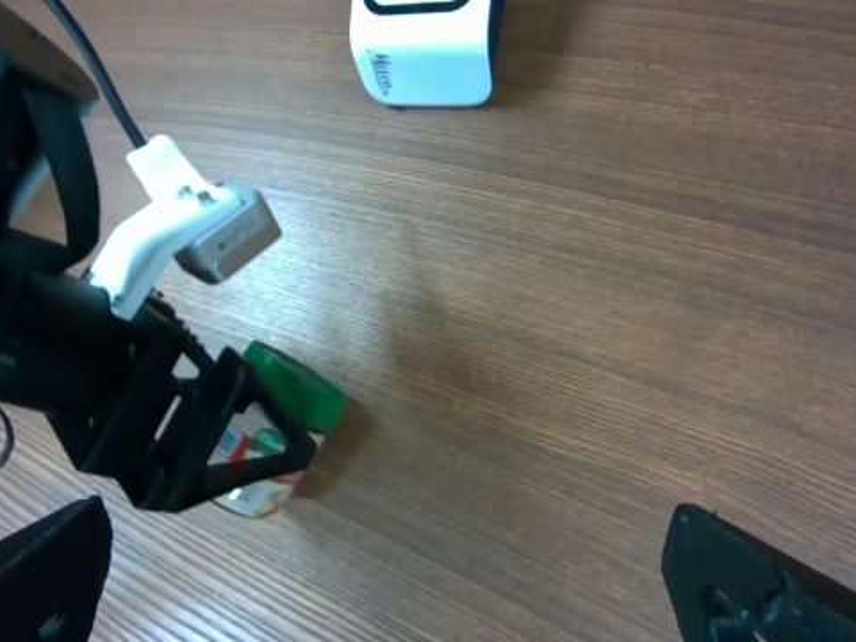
Input: How far are the pincers' tips from the green lid at (311, 398) in inches?
Output: My estimate: 8.9 inches.
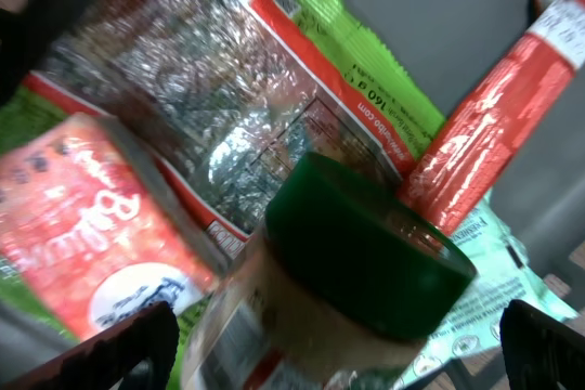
Input: How far are the pincers' tips from the barcode at (239, 347) in inches?
Output: My estimate: 1.0 inches.
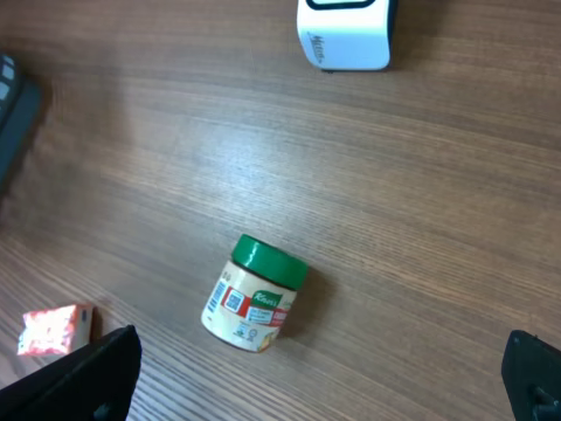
Input: How far are the pincers' tips from the green lid in inches?
Output: My estimate: 8.4 inches.
